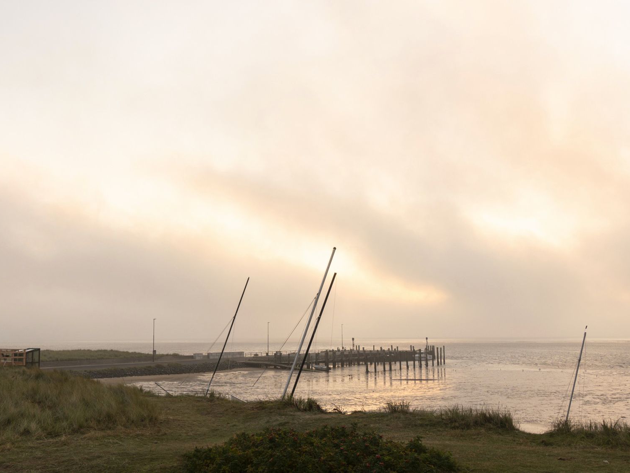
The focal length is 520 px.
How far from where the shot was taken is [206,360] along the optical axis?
69296 millimetres

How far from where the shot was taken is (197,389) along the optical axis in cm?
3803

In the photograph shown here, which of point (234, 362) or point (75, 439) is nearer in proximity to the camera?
point (75, 439)

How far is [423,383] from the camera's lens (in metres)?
54.6

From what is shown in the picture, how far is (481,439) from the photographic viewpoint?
14188mm

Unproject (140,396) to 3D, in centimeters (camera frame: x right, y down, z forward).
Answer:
(-695, 637, 2030)

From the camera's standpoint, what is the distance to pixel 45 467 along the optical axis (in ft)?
34.4

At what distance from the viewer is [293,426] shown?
51.0 feet

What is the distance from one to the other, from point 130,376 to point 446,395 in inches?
1065

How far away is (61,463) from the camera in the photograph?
10.8 meters

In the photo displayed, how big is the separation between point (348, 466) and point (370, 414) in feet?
30.7

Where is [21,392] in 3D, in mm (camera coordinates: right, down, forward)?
(-11020, 5871, 18923)

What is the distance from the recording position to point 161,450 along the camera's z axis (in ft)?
40.0

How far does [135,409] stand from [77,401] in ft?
7.88

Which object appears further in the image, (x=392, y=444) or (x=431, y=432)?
(x=431, y=432)

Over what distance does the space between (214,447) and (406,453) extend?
3789 mm

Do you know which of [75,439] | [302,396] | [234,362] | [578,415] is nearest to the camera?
[75,439]

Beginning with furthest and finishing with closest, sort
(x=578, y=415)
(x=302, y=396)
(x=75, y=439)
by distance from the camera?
1. (x=302, y=396)
2. (x=578, y=415)
3. (x=75, y=439)

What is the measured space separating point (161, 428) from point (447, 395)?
99.0ft

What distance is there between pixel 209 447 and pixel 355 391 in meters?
35.4

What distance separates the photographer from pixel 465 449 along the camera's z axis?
1244 cm

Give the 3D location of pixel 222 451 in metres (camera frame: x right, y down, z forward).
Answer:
(-1.78, 4.12, 9.89)

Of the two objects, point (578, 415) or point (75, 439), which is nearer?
point (75, 439)
